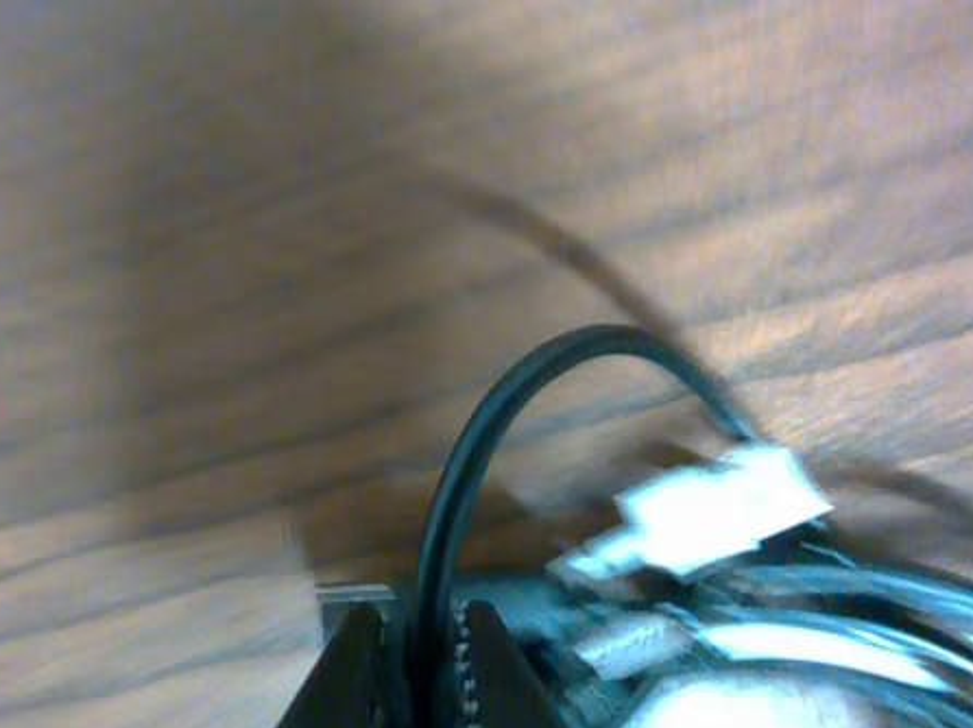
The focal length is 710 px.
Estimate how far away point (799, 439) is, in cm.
13.2
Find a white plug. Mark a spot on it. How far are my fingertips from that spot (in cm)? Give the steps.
Where the fingertips would meet: pixel (416, 643), depth: about 9.5 cm
White plug: pixel (714, 506), depth: about 12.9 cm
Forward = object depth - fingertip depth = 12.9 - 9.5 = 3.4 cm
Right of the fingertips: about 5.4 cm
Down from the fingertips: about -1.3 cm
Distance = sqrt(forward^2 + right^2 + down^2) = sqrt(3.4^2 + 5.4^2 + (-1.3)^2) = 6.5 cm
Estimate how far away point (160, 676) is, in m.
0.132
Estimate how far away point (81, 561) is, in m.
0.131
